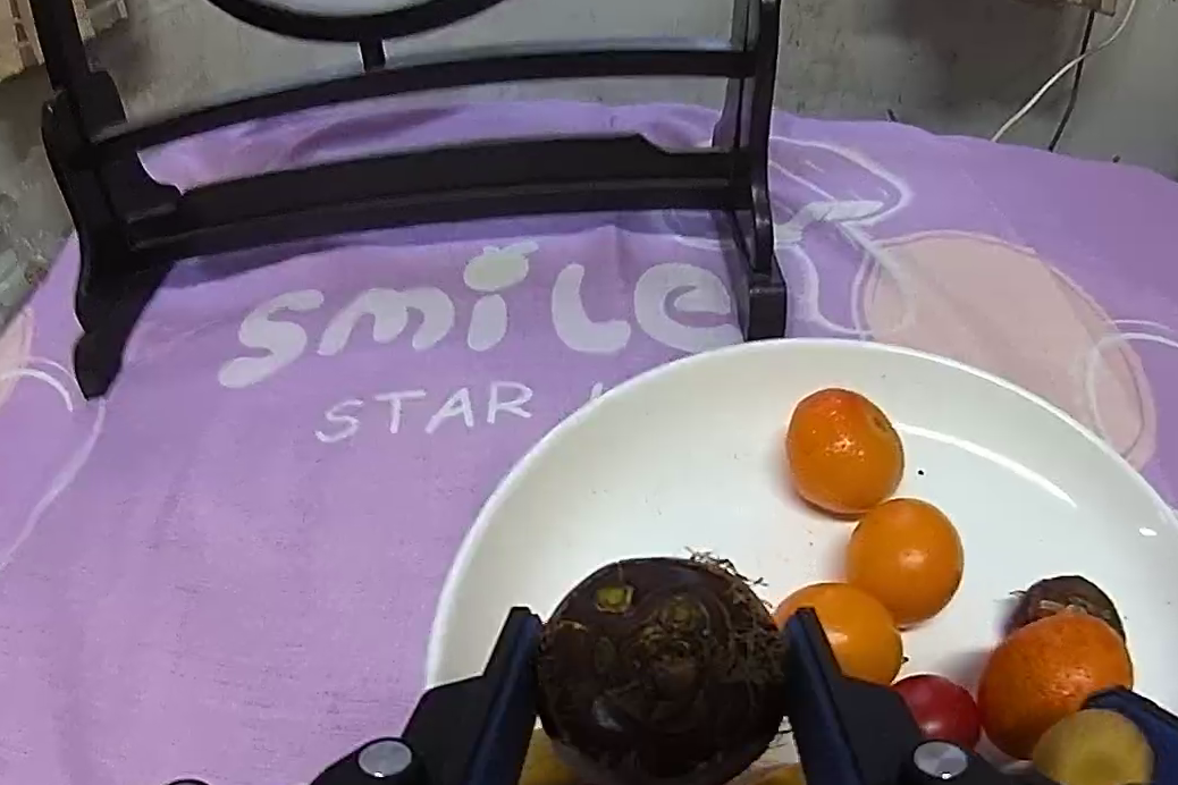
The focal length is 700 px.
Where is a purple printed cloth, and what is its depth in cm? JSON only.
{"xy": [193, 572], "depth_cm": 20.6}
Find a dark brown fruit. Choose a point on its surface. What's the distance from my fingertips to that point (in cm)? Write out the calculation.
Where the fingertips would meet: pixel (658, 638), depth ≈ 13.1 cm
Dark brown fruit: pixel (659, 659), depth ≈ 10.1 cm
Forward = object depth − fingertip depth = 10.1 − 13.1 = -3.0 cm
Right of the fingertips ≈ 0.0 cm
Down from the fingertips ≈ -0.5 cm
Straight-line distance = √(forward² + right² + down²) = √((-3.0)² + 0.0² + (-0.5)²) = 3.0 cm
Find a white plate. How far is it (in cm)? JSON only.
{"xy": [666, 464], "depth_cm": 23.4}
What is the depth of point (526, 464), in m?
0.210
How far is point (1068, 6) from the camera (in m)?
0.733
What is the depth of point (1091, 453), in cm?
22.6
